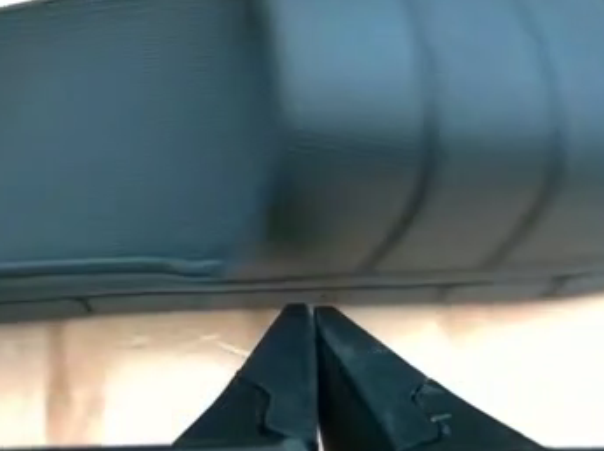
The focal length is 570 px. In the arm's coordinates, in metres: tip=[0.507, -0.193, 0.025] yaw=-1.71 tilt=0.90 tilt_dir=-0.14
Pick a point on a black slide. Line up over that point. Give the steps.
Black slide: pixel (398, 107)
Spot straight below the gripper: (305, 365)
Offset right in the image ≈ 0.014 m
Offset up in the image ≈ 0.026 m
Image right, in the arm's axes = (cos(yaw), sin(yaw)) = (cos(-1.71), sin(-1.71)) = (-0.139, -0.990)
Image up, in the arm's axes = (-sin(yaw), cos(yaw)) = (0.990, -0.139)
Move = offset right × image right + offset up × image up = 0.014 × (-0.139, -0.990) + 0.026 × (0.990, -0.139) = (0.024, -0.017) m
Target = tip + move = (0.507, -0.193) + (0.024, -0.017) = (0.531, -0.210) m
Distance to move = √(0.024² + (-0.017)²) = 0.029 m
Lined up already (within 0.02 m)? 0.029 ≥ 0.02, so no
